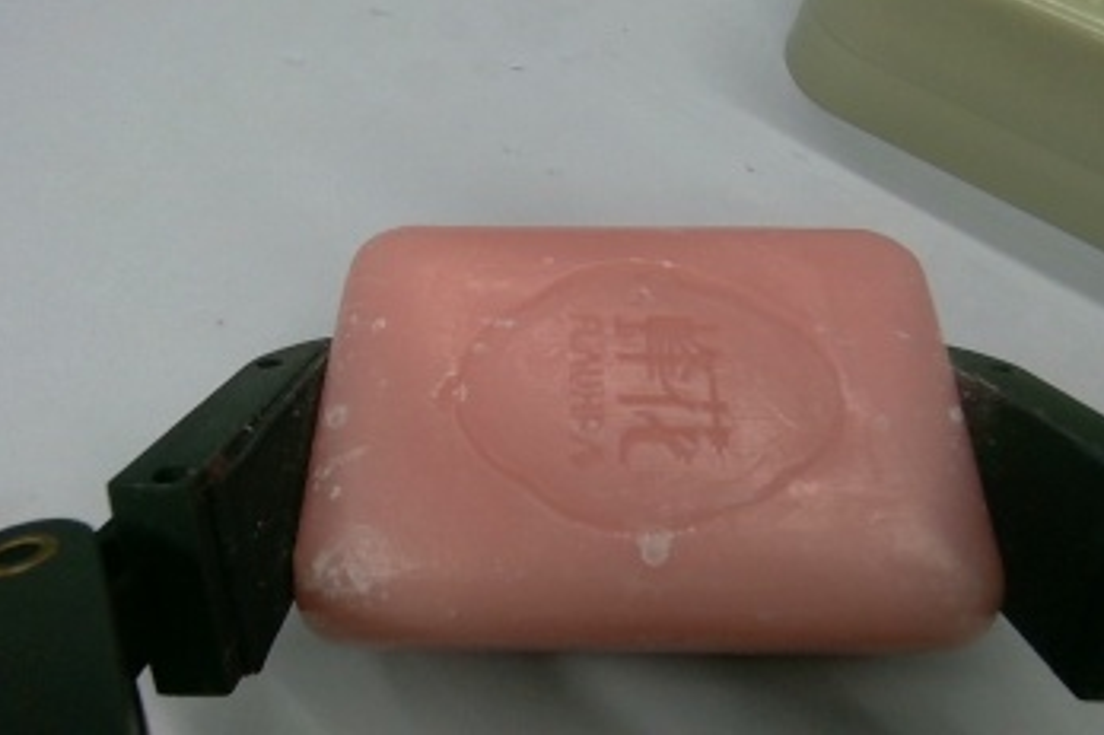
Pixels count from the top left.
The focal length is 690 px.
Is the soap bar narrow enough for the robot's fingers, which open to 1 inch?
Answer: no
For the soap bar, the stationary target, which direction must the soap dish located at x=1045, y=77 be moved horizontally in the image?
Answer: left
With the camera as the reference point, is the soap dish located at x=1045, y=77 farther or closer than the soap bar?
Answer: farther
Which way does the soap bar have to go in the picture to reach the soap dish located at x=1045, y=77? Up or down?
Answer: up
